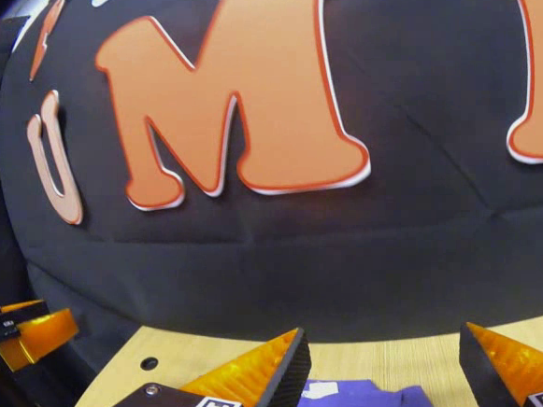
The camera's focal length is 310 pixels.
[request] i need the depth for the spot at (147, 86)
[reply] 355 mm
[request] i need the depth for the spot at (440, 259)
[reply] 351 mm
[request] i need the depth for the spot at (207, 91)
[reply] 331 mm
[request] i need the depth for the spot at (417, 132)
[reply] 281 mm
[request] i need the depth for the spot at (317, 238)
[reply] 389 mm
